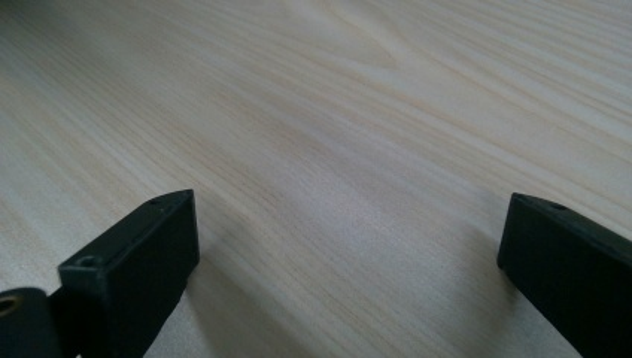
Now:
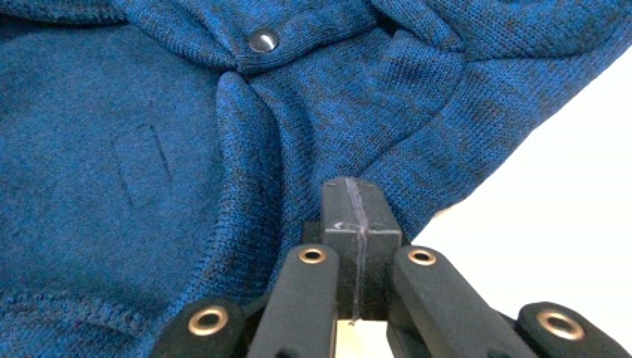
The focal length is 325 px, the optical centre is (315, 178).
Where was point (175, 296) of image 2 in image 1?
out of view
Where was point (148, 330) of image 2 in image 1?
out of view
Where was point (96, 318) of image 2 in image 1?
out of view
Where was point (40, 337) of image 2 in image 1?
out of view
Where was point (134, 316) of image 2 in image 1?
out of view
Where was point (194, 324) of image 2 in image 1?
on the gripper
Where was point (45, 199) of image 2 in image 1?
out of view
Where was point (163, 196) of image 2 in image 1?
out of view
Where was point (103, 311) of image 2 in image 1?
out of view
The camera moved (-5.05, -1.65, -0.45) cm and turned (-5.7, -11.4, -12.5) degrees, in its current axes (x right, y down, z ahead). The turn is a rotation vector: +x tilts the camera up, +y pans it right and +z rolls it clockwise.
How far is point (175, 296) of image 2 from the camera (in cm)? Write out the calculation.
Same point in image 1: out of view, so can't triangulate
Depth by eye: about 9.0 cm
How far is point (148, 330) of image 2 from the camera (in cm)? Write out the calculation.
Same point in image 1: out of view, so can't triangulate
Depth by eye: about 8.6 cm
